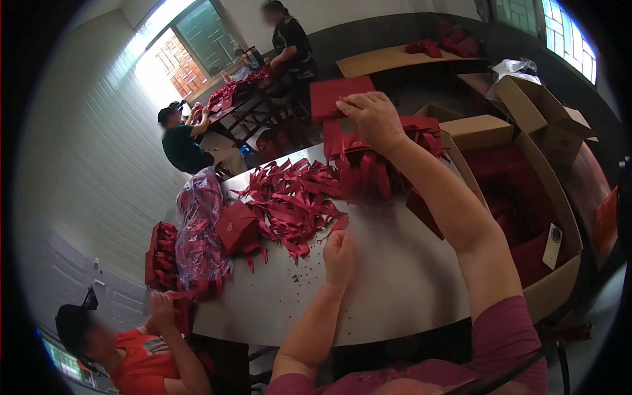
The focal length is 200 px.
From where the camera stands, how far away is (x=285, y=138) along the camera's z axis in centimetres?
179.7

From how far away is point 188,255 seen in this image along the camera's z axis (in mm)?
545

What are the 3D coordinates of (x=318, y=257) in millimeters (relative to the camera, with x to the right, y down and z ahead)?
(-16, 126, 523)

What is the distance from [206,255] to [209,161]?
124.4 centimetres

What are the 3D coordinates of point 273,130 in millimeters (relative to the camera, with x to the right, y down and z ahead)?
(-490, -762, 1810)

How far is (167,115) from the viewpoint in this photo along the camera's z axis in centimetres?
124.8

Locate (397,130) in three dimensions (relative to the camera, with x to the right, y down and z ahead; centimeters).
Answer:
(12.7, -13.6, 31.7)

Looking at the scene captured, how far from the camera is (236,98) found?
4.706ft

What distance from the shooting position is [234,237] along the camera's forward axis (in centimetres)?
57.4

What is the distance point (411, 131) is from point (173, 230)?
0.978 meters

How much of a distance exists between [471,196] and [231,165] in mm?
1993

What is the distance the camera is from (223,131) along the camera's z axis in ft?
6.469

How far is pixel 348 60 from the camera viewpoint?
177.5cm

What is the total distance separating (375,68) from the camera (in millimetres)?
1441

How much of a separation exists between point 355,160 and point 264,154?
1666mm

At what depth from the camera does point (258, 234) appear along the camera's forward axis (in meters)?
0.609
